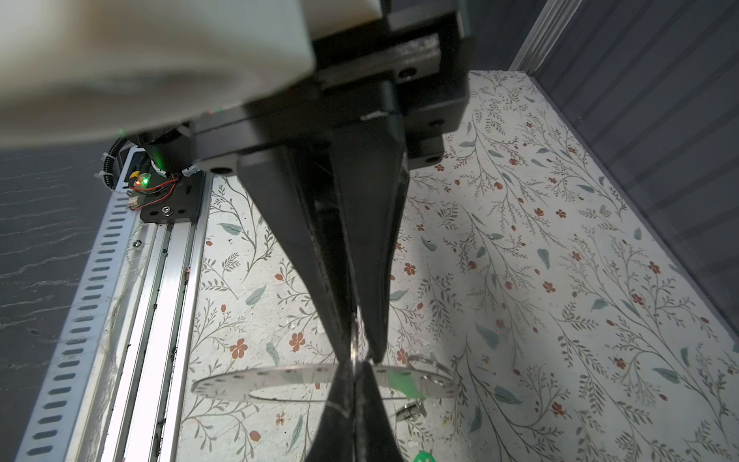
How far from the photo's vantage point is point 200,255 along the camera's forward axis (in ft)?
1.099

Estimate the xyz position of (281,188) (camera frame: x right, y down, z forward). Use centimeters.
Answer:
(-2.9, -1.3, 8.4)

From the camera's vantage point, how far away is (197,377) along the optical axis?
0.272 meters

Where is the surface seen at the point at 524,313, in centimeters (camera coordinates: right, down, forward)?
(20.4, 10.2, 36.7)

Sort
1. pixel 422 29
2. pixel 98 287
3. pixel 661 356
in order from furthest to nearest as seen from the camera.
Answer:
pixel 661 356 > pixel 98 287 > pixel 422 29

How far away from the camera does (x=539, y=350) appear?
34.6 centimetres

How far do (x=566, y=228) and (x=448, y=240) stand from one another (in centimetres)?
21.0

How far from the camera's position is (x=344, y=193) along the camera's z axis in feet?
0.268

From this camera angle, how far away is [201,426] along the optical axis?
254 mm

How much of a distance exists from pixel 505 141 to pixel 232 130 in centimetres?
56.8

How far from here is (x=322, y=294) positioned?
9.3 cm

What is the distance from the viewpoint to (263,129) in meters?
0.081

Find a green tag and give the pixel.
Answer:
(423,460)

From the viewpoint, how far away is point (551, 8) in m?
0.617

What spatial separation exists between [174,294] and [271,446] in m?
0.192

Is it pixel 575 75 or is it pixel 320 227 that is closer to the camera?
pixel 320 227

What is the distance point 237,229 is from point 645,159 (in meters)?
0.712

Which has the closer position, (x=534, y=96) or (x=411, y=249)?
(x=411, y=249)
